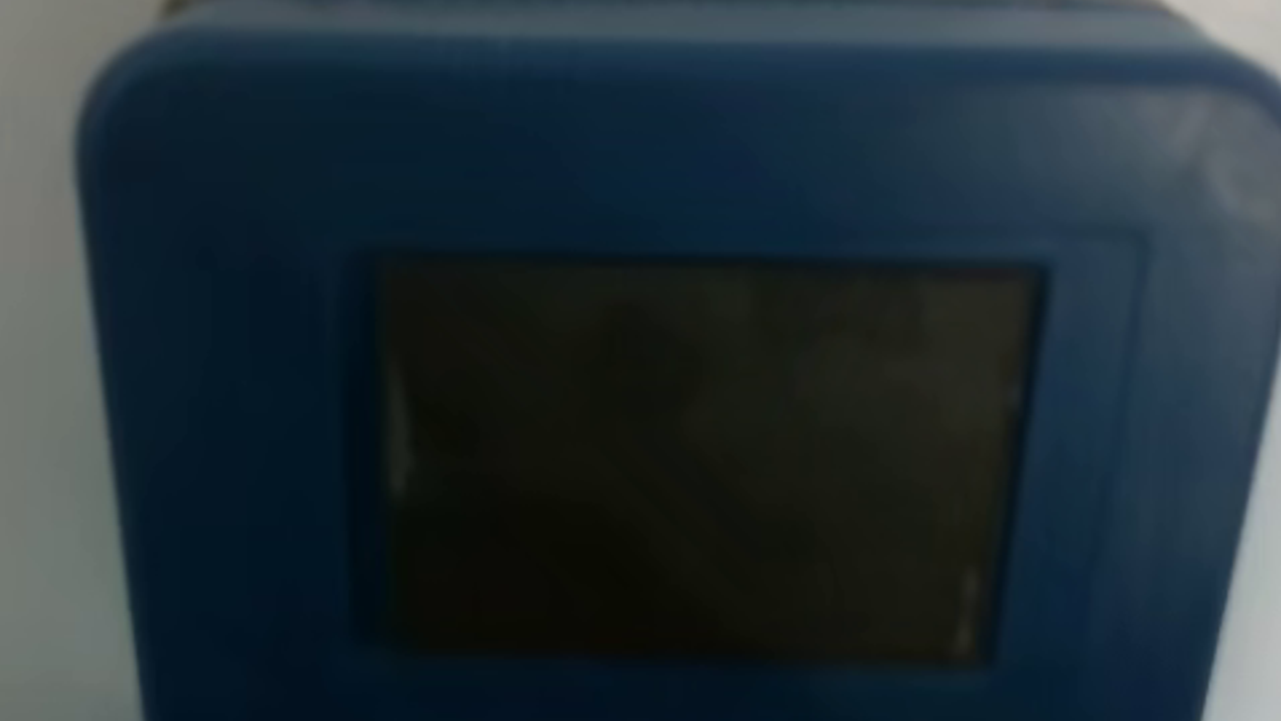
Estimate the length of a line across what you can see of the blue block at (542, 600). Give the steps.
Real size ≈ 5.4 cm
Opposite edges: (132, 600), (1223, 600)
Apparent size = 1223 - 132 = 1091 px
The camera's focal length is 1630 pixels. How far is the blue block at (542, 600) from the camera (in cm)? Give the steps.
Depth = focal length · real size / apparent size = 1630 · 5.4 / 1091 = 8.1 cm
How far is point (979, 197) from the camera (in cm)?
7.3
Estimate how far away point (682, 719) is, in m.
0.083
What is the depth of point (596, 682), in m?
0.082
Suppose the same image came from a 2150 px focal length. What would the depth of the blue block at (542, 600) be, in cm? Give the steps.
Depth = focal length · real size / apparent size = 2150 · 5.4 / 1091 = 10.6 cm
